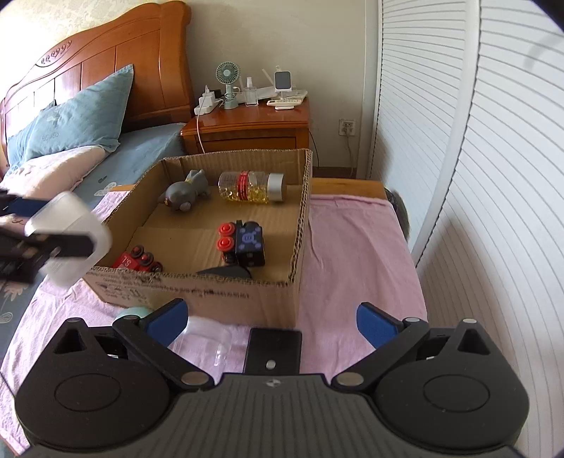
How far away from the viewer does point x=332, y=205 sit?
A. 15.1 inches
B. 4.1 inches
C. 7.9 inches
A. 15.1 inches
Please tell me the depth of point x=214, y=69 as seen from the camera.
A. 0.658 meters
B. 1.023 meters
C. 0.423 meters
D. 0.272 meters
B. 1.023 meters
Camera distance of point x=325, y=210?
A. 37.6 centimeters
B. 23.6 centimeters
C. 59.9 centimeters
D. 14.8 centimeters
A. 37.6 centimeters
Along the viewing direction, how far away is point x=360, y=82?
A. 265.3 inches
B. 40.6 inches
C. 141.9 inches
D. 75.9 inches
B. 40.6 inches
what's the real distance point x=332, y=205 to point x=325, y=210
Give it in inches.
0.7 inches
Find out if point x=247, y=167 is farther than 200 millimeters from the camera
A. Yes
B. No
A. Yes
